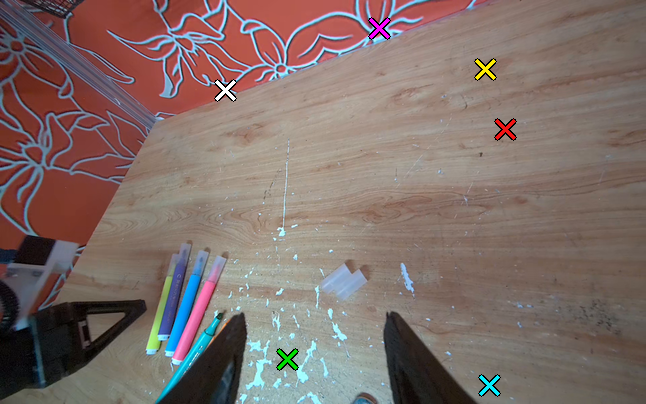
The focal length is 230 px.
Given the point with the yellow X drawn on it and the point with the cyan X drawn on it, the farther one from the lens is the point with the yellow X drawn on it.
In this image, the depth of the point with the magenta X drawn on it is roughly 45.4 centimeters.
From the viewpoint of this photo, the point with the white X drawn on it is 62.6 centimeters away.
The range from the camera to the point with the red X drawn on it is 26.6 centimeters.
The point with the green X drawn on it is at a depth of 25.0 centimeters.
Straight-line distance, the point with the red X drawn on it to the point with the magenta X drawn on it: 32.0 centimeters.
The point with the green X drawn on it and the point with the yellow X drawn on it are 43.2 centimeters apart.
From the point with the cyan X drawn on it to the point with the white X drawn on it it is 72.1 centimeters.
